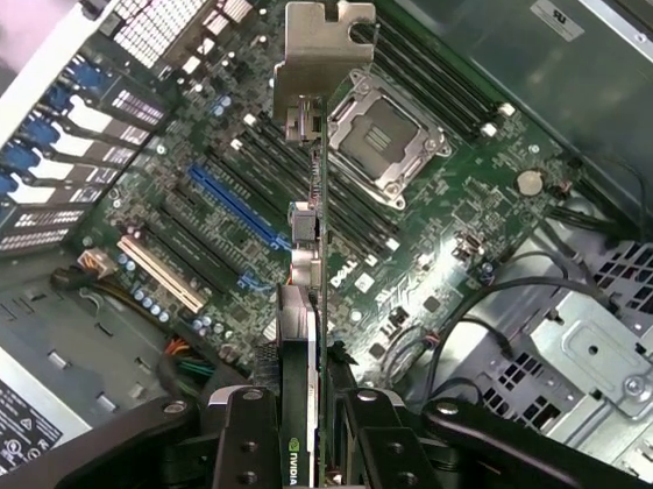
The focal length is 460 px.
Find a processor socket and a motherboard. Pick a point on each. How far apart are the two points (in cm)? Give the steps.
Processor socket: at (385, 139), depth ≈ 36.6 cm
Motherboard: at (445, 178), depth ≈ 36.6 cm
Offset across the image ≈ 5.7 cm
Depth offset = 36.6 − 36.6 = 0.0 cm
Total distance = √(offset across the image² + depth offset²) = √(5.7² + 0.0²) = 5.7 cm
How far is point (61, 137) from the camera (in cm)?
27.4
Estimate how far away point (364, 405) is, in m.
0.10
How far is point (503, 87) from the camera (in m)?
0.35
